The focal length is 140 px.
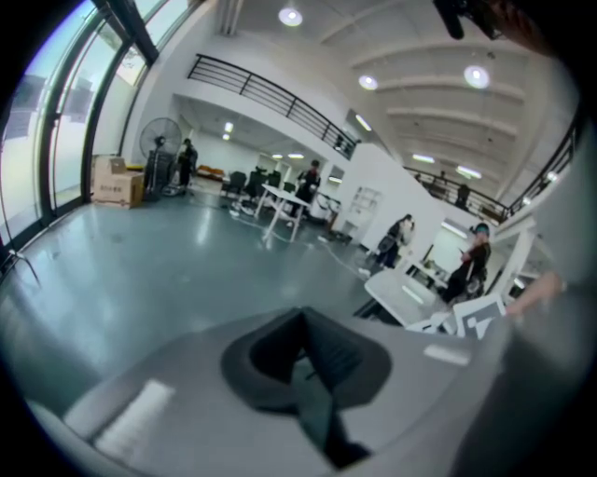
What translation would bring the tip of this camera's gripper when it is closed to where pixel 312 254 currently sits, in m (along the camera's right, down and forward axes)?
(0.217, 0.203, 2.227)

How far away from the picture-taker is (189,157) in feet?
10.725

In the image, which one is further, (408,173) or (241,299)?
(408,173)

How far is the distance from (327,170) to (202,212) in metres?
4.313

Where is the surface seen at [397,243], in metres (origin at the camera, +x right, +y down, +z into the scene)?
(2.514, 0.102, 3.129)

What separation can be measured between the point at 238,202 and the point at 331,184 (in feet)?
20.065

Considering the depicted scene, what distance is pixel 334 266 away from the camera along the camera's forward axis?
2.227 m

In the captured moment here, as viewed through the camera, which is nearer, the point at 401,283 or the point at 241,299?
the point at 401,283

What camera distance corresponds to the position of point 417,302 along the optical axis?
1.550 feet

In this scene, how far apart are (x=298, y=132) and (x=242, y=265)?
4.183 m

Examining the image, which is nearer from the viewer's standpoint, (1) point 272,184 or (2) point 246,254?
(2) point 246,254

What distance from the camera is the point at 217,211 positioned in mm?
2473

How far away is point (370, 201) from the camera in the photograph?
4162 millimetres

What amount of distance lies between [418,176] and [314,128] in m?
4.276

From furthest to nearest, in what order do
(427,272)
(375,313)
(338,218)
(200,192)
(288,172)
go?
(288,172)
(338,218)
(200,192)
(427,272)
(375,313)

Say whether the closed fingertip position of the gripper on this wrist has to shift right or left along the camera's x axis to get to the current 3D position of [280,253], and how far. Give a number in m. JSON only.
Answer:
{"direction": "left", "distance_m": 0.263}

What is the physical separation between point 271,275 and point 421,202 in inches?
165.02

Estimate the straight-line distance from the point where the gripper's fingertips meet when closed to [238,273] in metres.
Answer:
1.315

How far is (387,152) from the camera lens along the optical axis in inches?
237.50

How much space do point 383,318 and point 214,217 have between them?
2.535m

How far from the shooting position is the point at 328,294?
4.940ft

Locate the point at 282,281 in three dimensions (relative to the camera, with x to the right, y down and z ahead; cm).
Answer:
(-17.0, 44.0, 141.6)

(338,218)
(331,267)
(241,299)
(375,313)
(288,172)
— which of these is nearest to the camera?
(375,313)

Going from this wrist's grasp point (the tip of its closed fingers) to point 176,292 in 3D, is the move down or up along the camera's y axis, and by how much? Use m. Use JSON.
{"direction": "down", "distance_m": 0.324}

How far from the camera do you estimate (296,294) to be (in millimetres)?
1314

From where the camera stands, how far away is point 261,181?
11.232 feet

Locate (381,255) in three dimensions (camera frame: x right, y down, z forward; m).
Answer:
(2.170, 0.421, 3.333)
